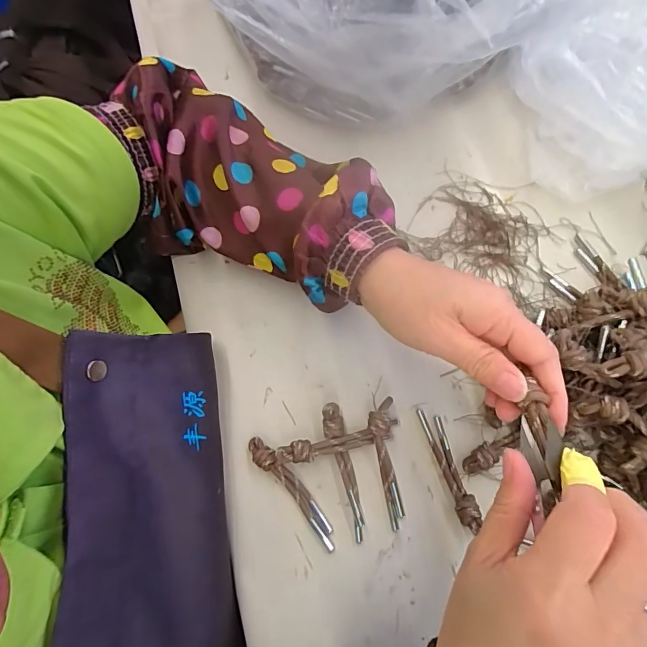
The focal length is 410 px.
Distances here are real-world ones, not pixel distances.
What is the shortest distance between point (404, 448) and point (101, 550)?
0.646ft

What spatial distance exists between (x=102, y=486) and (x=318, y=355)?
17.1 centimetres

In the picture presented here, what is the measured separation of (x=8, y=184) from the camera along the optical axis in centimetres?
22.2

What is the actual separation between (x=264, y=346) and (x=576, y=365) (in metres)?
0.22

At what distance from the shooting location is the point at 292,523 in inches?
11.39

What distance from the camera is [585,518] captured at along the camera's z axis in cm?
16.2

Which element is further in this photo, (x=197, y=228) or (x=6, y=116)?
(x=197, y=228)

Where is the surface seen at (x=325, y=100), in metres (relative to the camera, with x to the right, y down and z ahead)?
(0.002, -0.201, 0.370)

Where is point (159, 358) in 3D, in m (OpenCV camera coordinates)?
(-0.106, 0.023, 0.266)

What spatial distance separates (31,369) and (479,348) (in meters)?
0.24

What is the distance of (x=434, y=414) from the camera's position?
30.5 cm

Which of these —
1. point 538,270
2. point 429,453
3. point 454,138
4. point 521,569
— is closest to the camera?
point 521,569

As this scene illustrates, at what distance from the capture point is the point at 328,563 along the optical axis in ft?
0.92

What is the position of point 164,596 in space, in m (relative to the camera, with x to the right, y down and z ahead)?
(-0.089, 0.153, 0.230)

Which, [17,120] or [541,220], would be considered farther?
[541,220]

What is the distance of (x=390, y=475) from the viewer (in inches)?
11.25

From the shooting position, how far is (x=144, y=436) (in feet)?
0.82

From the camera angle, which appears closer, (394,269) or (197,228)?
(394,269)

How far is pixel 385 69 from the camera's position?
0.30m

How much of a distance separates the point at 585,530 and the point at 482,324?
0.333 ft

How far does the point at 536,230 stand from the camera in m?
0.34

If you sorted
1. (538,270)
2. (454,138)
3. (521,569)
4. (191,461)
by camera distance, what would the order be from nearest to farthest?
(521,569), (191,461), (538,270), (454,138)

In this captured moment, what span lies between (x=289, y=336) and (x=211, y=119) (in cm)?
17.0
